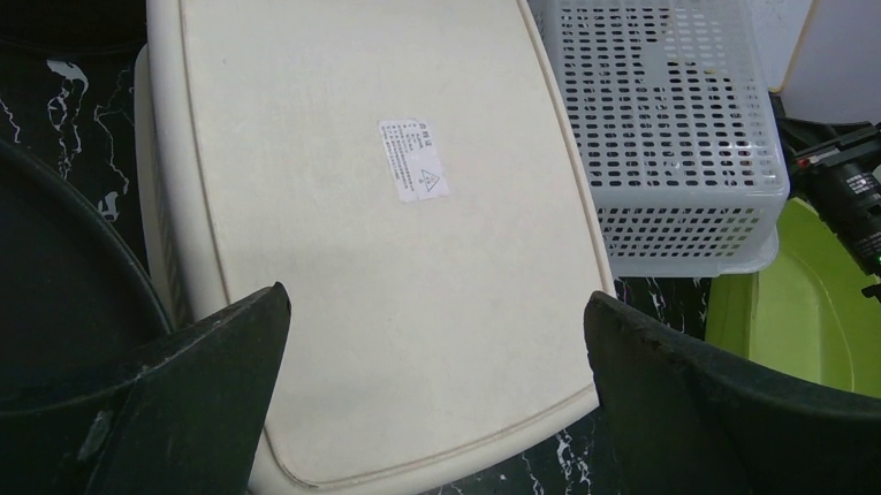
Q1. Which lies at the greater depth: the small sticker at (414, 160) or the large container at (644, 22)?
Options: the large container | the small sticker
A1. the large container

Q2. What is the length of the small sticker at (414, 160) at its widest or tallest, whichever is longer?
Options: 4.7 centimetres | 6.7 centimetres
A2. 4.7 centimetres

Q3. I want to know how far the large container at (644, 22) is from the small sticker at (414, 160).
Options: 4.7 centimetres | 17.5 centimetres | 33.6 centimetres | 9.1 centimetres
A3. 33.6 centimetres

